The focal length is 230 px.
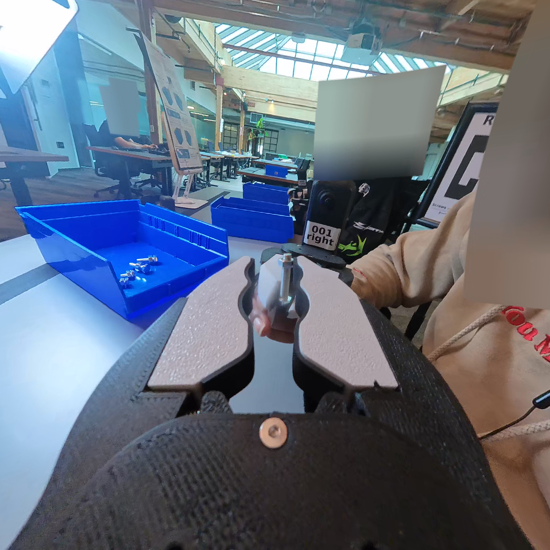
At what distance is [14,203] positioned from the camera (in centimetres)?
273.9

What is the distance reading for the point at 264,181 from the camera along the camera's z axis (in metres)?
2.923

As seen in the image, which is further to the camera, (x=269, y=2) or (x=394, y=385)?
(x=269, y=2)

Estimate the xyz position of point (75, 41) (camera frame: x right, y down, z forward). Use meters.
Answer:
(-3.616, -4.229, 4.182)

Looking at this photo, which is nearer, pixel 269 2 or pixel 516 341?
pixel 516 341

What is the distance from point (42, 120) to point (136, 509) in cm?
649.1

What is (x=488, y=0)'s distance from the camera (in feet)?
10.845

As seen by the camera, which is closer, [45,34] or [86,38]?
[45,34]

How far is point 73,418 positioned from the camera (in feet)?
0.704

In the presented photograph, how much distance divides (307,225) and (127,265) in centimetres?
39.3

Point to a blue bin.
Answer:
(74, 238)

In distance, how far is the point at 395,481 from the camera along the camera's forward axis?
0.043 metres

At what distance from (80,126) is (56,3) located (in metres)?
6.528

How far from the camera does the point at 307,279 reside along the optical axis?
10.7 cm

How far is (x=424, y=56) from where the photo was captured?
406.5 cm

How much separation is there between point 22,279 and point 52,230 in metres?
0.134

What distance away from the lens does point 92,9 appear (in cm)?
412.3

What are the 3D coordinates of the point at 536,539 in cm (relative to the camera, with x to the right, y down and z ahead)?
(17.4, 17.7, 15.4)
